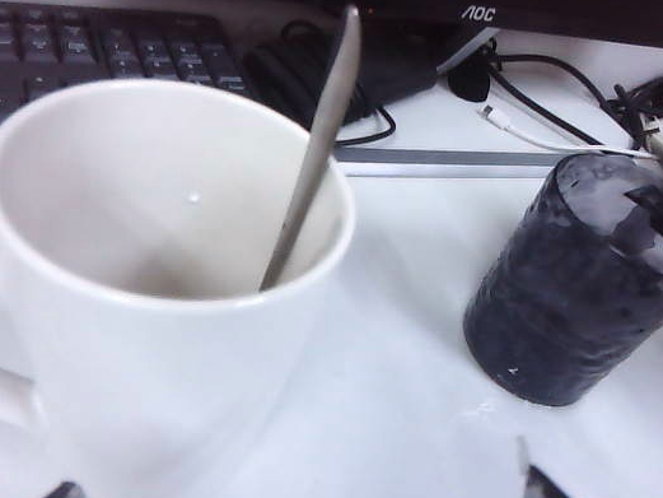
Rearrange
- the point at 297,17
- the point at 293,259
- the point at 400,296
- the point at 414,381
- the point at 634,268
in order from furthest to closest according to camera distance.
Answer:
1. the point at 297,17
2. the point at 400,296
3. the point at 414,381
4. the point at 634,268
5. the point at 293,259

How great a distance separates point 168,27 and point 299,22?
87 millimetres

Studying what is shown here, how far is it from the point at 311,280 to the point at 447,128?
347 millimetres

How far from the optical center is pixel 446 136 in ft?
1.429

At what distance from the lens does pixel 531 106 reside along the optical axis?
0.494 metres

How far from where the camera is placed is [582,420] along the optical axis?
276 mm

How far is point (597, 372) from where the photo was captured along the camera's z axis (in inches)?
9.78

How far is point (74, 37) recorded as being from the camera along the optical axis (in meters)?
0.347

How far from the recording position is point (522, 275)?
9.33 inches

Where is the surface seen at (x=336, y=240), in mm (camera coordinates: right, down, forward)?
(1, -2, 140)

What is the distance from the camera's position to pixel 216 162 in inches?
7.09

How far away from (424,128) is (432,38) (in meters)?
0.083

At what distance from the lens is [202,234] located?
19.7cm

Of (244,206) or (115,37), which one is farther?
(115,37)

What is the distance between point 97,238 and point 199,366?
0.237 feet

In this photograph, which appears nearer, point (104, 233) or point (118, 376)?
point (118, 376)

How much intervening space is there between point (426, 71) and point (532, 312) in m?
0.268

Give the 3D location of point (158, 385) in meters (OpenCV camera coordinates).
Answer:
(-0.039, 0.031, 0.133)

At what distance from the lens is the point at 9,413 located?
0.584ft

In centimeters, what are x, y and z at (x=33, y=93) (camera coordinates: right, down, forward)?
(-15.1, -7.9, 30.3)

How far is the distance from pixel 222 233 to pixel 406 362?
12.3cm

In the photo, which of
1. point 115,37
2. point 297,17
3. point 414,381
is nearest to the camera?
point 414,381

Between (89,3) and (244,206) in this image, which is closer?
(244,206)
